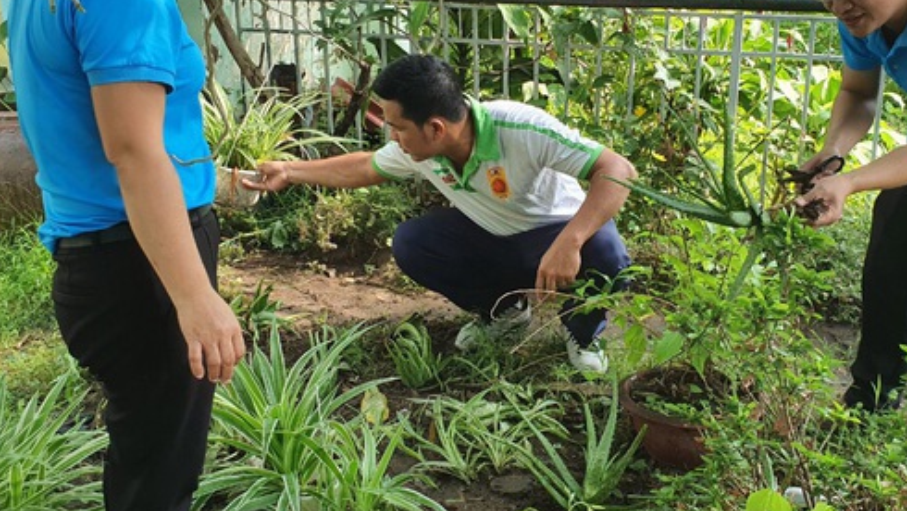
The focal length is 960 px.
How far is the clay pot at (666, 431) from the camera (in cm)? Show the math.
Edges: (627, 378), (693, 469)
Physical size ~ 30.5 cm
Size in the image = sqrt((693 - 627)**2 + (469 - 378)**2) = 112 px
Distance from the camera = focal length * physical size / size in the image = 960 * 30.5 / 112 = 261.4 cm
